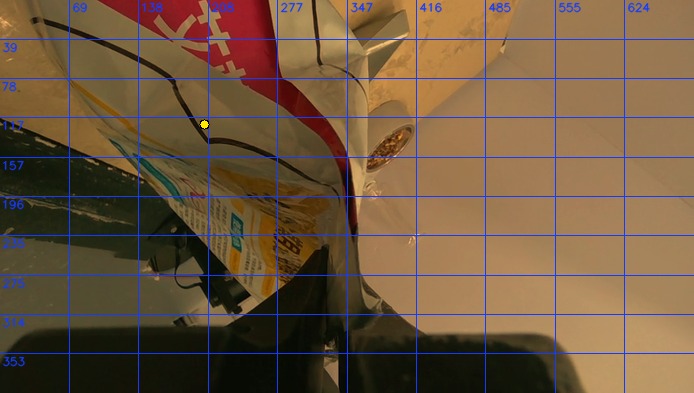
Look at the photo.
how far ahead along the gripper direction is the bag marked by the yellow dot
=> 28 millimeters along the approach axis.
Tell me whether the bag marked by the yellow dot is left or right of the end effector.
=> Looks like left.
